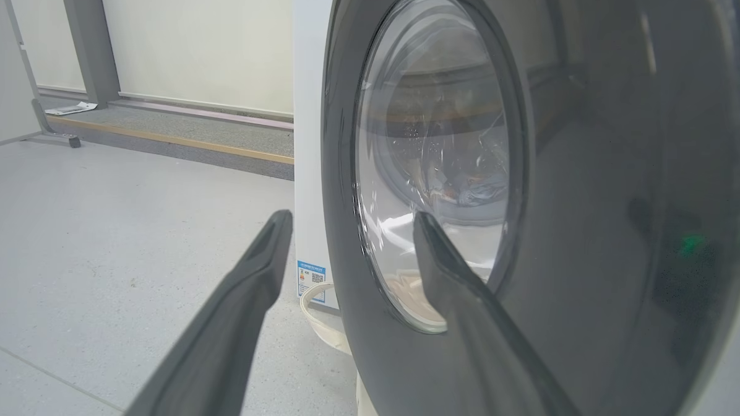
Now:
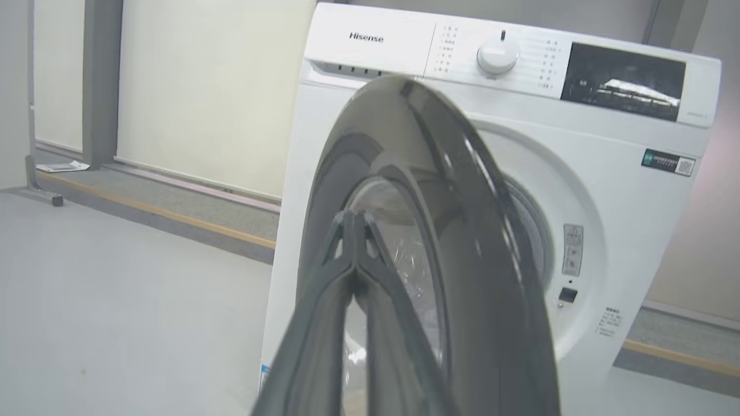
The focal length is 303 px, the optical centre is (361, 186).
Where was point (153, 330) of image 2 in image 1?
[191, 245]
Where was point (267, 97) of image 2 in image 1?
[262, 0]
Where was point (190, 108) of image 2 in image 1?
[183, 26]
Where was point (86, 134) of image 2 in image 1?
[85, 71]
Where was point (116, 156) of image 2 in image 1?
[121, 92]
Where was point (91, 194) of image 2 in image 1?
[105, 131]
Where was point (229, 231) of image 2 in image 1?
[247, 151]
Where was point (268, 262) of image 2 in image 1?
[290, 178]
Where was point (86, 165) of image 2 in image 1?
[94, 104]
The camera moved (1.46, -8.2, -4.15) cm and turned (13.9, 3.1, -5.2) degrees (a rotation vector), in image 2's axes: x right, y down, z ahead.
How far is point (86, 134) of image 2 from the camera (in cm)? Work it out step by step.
Same point in image 1: (85, 71)
Lens distortion: too large to triangulate
Depth by eye ~ 163.1 cm
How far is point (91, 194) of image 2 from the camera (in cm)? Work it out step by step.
Same point in image 1: (105, 131)
Lens distortion: too large to triangulate
Depth by eye ~ 148.2 cm
